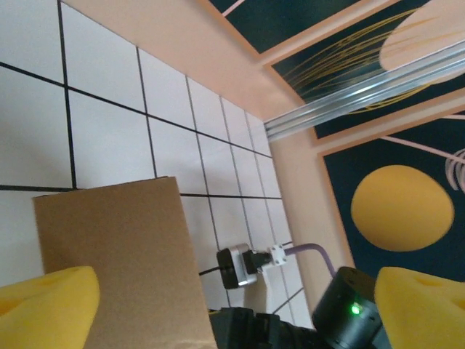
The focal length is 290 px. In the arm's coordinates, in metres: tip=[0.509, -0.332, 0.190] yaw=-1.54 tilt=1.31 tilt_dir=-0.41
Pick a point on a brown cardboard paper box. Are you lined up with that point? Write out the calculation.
Brown cardboard paper box: at (125, 230)
Where the gripper would land if lowered straight down: (117, 299)
Offset right in the picture ≈ -0.006 m (as if seen from straight overhead; perspective puts the point's pixel right of the landing spot)
Offset up in the picture ≈ 0.028 m
Picture right, in the arm's axes = (cos(yaw), sin(yaw)) = (cos(-1.54), sin(-1.54)) = (0.031, -1.000)
Picture up, in the arm's axes = (-sin(yaw), cos(yaw)) = (1.000, 0.031)
Move = offset right × picture right + offset up × picture up = -0.006 × (0.031, -1.000) + 0.028 × (1.000, 0.031) = (0.028, 0.007) m
Goal = tip + move = (0.509, -0.332) + (0.028, 0.007) = (0.537, -0.325) m
Distance to move = √(0.028² + 0.007²) = 0.029 m
Lined up (within 0.02 m)? 0.029 ≥ 0.02, so no
